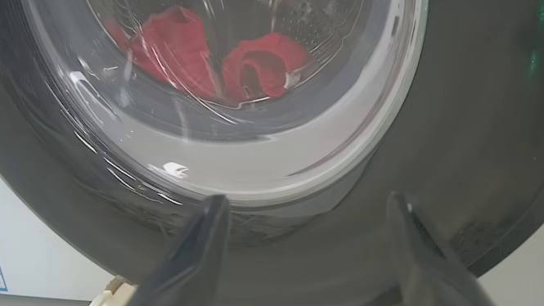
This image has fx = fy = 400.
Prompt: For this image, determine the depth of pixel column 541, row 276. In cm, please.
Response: Approx. 83.4 cm

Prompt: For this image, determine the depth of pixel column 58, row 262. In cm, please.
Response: Approx. 49.5 cm

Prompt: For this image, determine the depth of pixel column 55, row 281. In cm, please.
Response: Approx. 51.2 cm

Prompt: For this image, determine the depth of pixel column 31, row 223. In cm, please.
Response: Approx. 45.8 cm

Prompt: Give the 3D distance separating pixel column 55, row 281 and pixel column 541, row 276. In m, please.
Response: Approx. 0.937 m

